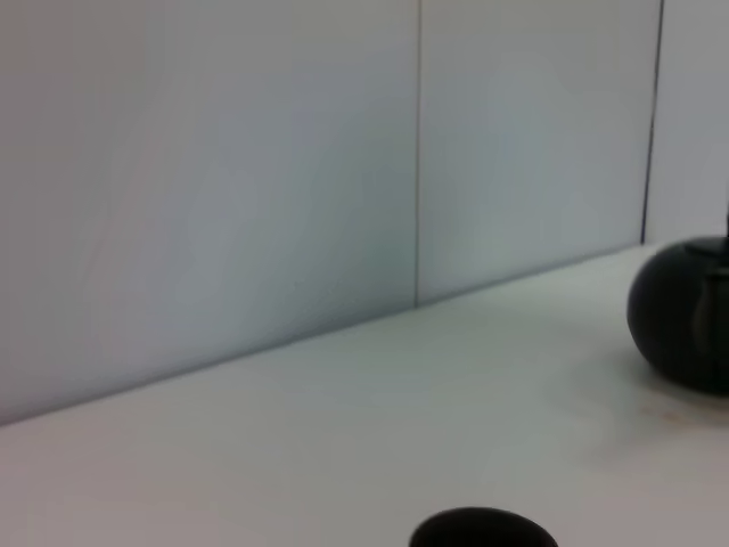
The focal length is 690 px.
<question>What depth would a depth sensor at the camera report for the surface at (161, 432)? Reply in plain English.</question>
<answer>Its depth is about 0.41 m.</answer>
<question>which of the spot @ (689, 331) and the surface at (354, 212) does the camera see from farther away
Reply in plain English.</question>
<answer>The surface at (354, 212), I'd say.</answer>
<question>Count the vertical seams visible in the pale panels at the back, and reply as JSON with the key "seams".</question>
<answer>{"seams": 2}</answer>
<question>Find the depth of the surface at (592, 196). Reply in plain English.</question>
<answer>0.82 m from the camera.</answer>
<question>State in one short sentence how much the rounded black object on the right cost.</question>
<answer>I can't tell its price from the photo.</answer>
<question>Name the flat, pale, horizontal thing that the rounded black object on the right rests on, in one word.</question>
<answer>Table</answer>
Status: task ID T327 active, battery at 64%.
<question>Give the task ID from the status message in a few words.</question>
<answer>Task ID T327</answer>
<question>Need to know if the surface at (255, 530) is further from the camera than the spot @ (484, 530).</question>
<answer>Yes</answer>
